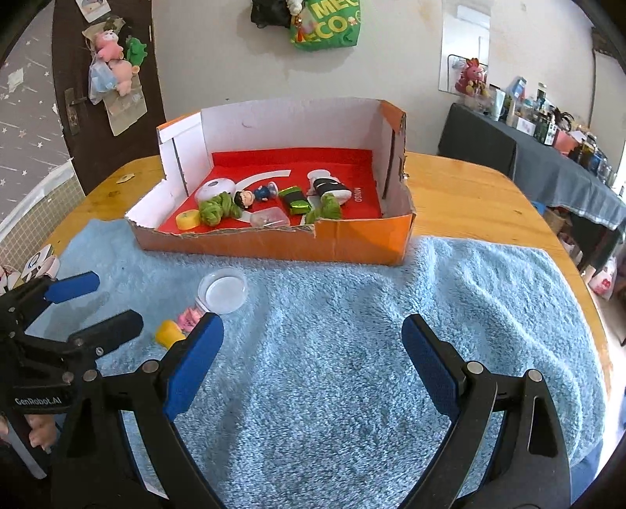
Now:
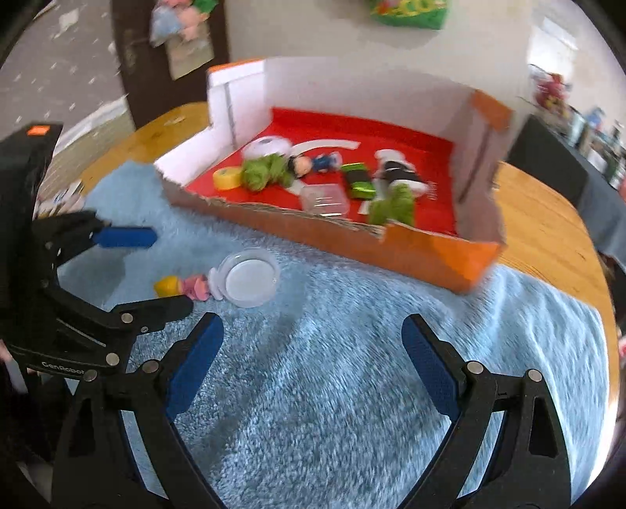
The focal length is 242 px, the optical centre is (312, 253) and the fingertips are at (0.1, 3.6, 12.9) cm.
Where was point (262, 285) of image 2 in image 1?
[235, 294]
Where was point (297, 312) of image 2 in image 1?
[266, 307]
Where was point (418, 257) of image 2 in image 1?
[349, 242]
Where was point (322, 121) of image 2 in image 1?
[257, 157]
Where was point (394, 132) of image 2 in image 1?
[320, 154]
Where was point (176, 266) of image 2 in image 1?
[161, 297]
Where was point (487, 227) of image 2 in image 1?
[404, 209]
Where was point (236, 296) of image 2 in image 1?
[217, 307]
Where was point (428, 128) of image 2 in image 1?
[348, 143]
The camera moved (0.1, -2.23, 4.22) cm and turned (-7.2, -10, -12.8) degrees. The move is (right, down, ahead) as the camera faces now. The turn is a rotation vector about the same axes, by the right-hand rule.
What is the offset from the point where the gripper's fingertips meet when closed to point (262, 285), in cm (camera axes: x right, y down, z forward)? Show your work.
In image 1: (235, 294)
Lens distortion: small
With the camera's turn undone = (235, 294) rotated by (7.2, 10, 12.8) degrees = (276, 250)
Shift in y = 250 - 285 = -35 px
Pixels from centre = 250 - 253 = -3 px
Depth = (focal length * move down - pixels from centre * move ahead) / shift = (242 * (-2.23) - (-3) * 4.22) / (-35) = (-539.66 - (-12.66)) / (-35) = -527 / (-35) = 15.1 cm
Right of the camera = (x - centre x) * depth / focal length = (262 - 312) * 15.1 / 242 = -3.1 cm
Down from the camera = (y - centre y) * depth / focal length = (285 - 253) * 15.1 / 242 = 2.0 cm
From the fingertips = (right, down, depth) - fingertips = (-3.1, 2.0, 15.1) - (0.1, 3.6, 12.9) = (-3.2, -1.6, 2.2) cm
Between the fingers? no
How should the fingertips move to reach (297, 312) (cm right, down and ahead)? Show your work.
In image 1: (266, 307)
Lens distortion: small
With the camera's turn undone = (266, 307) rotated by (7.2, 10, 12.8) degrees = (302, 269)
Shift in y = 269 - 312 = -43 px
Pixels from centre = 269 - 253 = 16 px
Depth = (focal length * move down - pixels from centre * move ahead) / shift = (242 * (-2.23) - 16 * 4.22) / (-43) = (-539.66 - 67.52) / (-43) = -607.18 / (-43) = 14.1 cm
Right of the camera = (x - centre x) * depth / focal length = (297 - 312) * 14.1 / 242 = -0.9 cm
Down from the camera = (y - centre y) * depth / focal length = (312 - 253) * 14.1 / 242 = 3.4 cm
From the fingertips = (right, down, depth) - fingertips = (-0.9, 3.4, 14.1) - (0.1, 3.6, 12.9) = (-1.0, -0.2, 1.2) cm
Between the fingers? maybe
